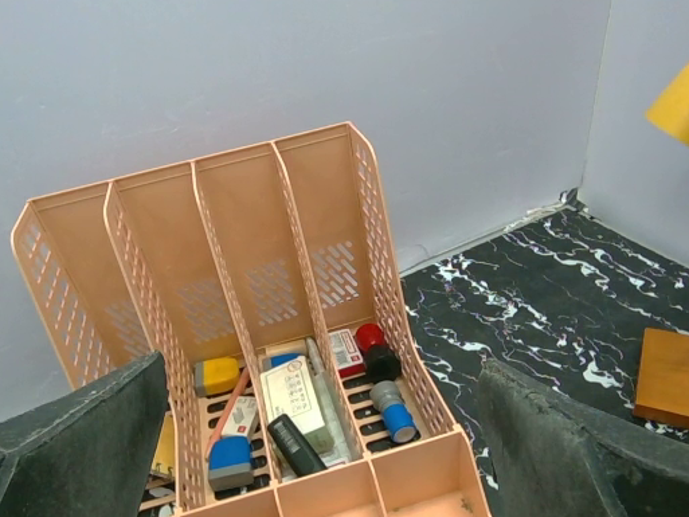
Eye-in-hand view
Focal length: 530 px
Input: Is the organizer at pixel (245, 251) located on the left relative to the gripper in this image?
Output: Yes.
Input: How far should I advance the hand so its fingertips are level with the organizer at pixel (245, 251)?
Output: ~13.3 in.
